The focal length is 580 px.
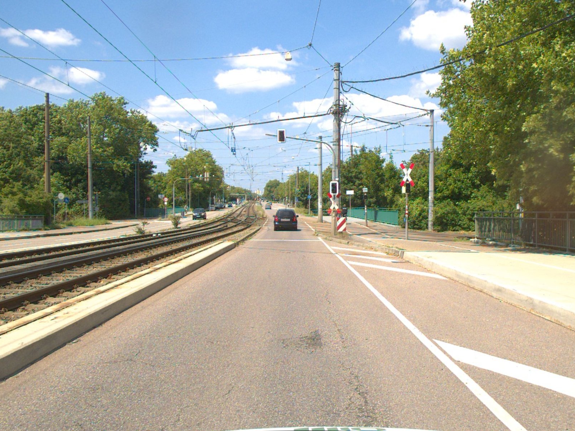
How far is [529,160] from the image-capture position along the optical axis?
56.9 feet

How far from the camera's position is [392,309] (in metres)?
9.35

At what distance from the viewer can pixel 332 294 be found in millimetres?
10967

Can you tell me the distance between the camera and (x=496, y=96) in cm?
1771

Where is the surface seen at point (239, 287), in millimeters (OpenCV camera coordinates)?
(-984, 1408, 11949)

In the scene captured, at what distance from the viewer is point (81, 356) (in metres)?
6.28

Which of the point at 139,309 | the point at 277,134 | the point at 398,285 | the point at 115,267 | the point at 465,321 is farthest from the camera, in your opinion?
the point at 277,134

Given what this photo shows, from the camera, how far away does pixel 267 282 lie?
12777 millimetres

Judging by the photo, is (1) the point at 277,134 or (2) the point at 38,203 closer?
(1) the point at 277,134

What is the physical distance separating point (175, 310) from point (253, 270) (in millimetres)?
6212

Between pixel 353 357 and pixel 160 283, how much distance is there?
6.25 metres

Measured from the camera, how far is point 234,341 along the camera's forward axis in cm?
700

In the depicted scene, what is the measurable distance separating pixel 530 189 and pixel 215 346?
16274 mm

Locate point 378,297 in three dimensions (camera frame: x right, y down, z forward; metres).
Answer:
(1.69, 1.45, 10.67)

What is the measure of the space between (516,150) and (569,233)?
2.97 m

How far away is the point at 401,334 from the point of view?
7.41 meters

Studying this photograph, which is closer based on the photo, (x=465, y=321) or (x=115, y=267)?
(x=465, y=321)

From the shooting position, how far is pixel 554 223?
18617mm

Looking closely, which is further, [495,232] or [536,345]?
[495,232]

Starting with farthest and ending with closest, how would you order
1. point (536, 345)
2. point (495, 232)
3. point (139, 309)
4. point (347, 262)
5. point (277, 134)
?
point (277, 134)
point (495, 232)
point (347, 262)
point (139, 309)
point (536, 345)

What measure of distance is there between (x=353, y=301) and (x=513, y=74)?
936cm

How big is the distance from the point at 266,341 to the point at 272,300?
339cm

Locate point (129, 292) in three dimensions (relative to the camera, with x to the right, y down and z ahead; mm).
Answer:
(-2568, 1205, 9586)
